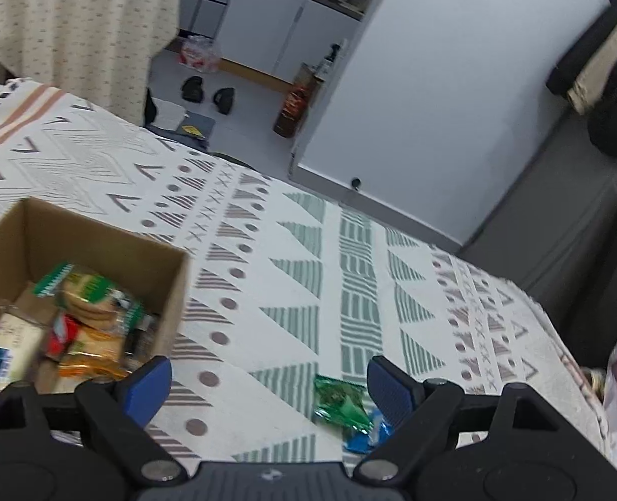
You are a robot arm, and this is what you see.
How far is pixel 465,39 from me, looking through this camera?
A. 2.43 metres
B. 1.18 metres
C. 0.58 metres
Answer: B.
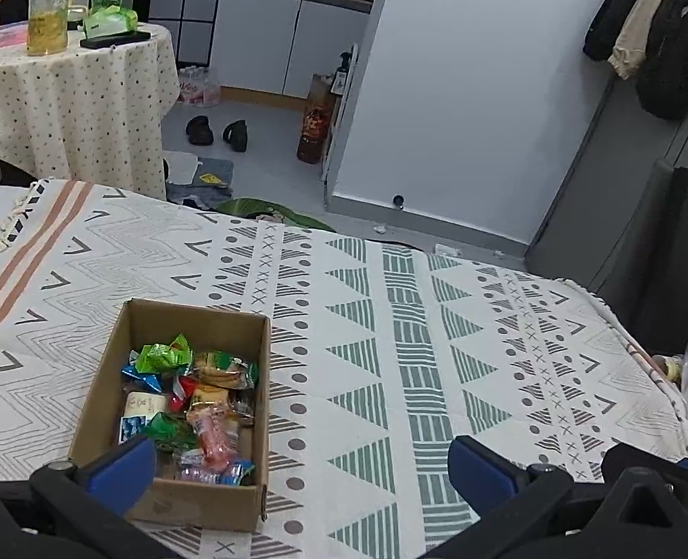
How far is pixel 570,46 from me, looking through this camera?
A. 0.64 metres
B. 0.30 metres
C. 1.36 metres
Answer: C.
